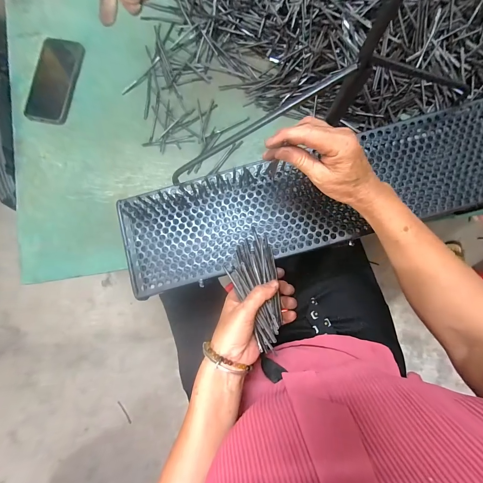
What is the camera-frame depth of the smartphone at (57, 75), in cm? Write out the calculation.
Opposite edges: (66, 40), (43, 122)
Real size across the view: about 16.3 cm
Apparent size = sqrt((66 - 43)^2 + (122 - 40)^2) = 85 px
Focal length: about 250 px
Depth = focal length * real size / apparent size = 250 * 16.3 / 85 = 47.9 cm
